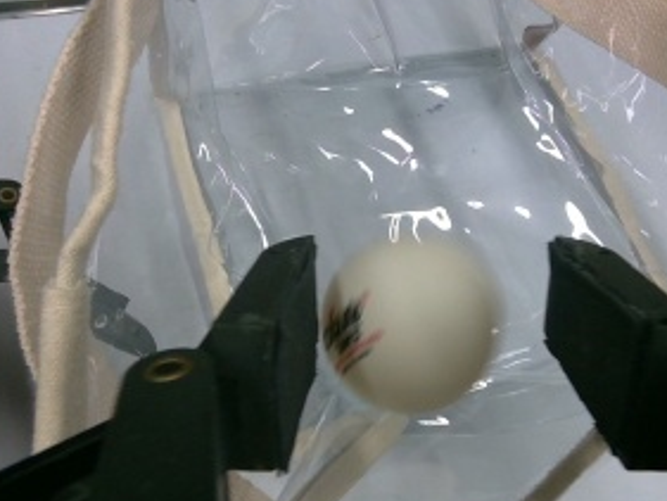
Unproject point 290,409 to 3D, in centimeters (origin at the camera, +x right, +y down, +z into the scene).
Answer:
(-0.6, 2.4, 7.8)

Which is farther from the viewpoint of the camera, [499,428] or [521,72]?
[521,72]

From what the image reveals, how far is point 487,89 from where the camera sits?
326mm

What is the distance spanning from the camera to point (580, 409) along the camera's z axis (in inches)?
10.09

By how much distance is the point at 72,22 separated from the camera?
1.027ft

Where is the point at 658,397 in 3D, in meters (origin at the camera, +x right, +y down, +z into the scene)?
(0.045, 0.021, 0.067)

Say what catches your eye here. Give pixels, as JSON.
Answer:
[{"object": "white ball", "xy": [411, 324]}]

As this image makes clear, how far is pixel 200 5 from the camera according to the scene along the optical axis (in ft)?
1.05

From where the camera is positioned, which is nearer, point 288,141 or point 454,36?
point 288,141

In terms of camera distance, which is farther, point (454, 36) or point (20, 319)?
point (454, 36)

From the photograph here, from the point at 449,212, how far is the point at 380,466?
14.1 centimetres

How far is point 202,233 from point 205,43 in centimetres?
12.0

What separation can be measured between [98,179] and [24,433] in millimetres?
190

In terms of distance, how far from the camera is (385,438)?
24.1 cm

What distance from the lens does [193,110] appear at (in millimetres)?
295

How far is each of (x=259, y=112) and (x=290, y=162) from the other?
3.6cm

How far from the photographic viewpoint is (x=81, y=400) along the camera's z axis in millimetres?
81

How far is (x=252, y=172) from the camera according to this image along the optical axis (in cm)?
28.9
